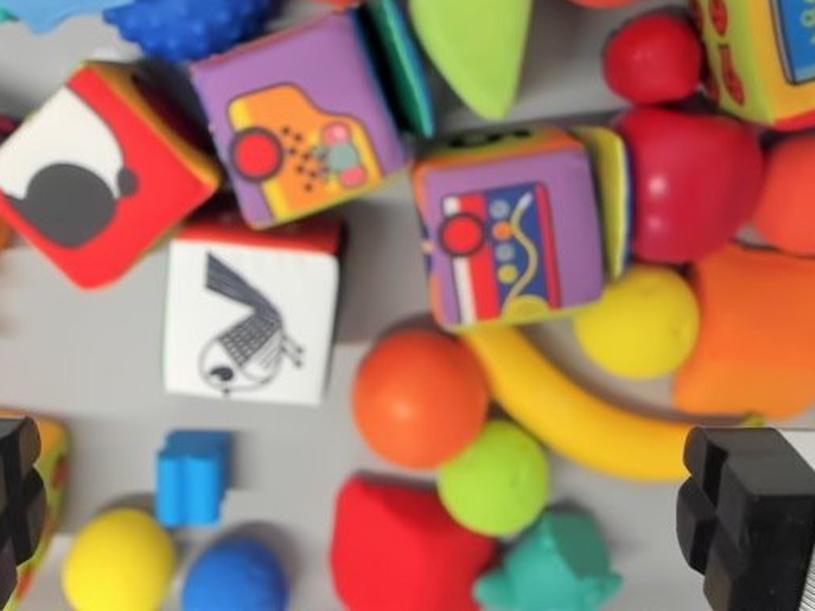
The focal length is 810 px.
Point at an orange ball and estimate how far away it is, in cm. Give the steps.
Location: (418, 399)
Edges: (354, 377), (483, 420)
Apparent span = sqrt((483 - 354)^2 + (420 - 377)^2) = 136 px
Physical span ≈ 7.1 cm
Distance from the camera = focal length * physical span / apparent span = 810 * 7.1 / 136 = 42.3 cm
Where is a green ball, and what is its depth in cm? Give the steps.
Location: (493, 479)
Edges: (459, 520), (538, 444)
Apparent span = sqrt((538 - 459)^2 + (520 - 444)^2) = 110 px
Physical span ≈ 6.0 cm
Distance from the camera = focal length * physical span / apparent span = 810 * 6.0 / 110 = 44.2 cm
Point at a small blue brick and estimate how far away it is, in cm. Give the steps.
Location: (192, 473)
Edges: (189, 525), (195, 429)
Apparent span = sqrt((195 - 189)^2 + (525 - 429)^2) = 96 px
Physical span ≈ 5.2 cm
Distance from the camera = focal length * physical span / apparent span = 810 * 5.2 / 96 = 43.9 cm
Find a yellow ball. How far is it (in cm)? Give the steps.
Location: (117, 562)
Edges: (64, 559), (176, 559)
Apparent span = 176 - 64 = 112 px
Physical span ≈ 6.1 cm
Distance from the camera = focal length * physical span / apparent span = 810 * 6.1 / 112 = 44.1 cm
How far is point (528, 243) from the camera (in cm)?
37.0
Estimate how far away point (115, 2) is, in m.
0.324
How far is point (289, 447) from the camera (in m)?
0.484
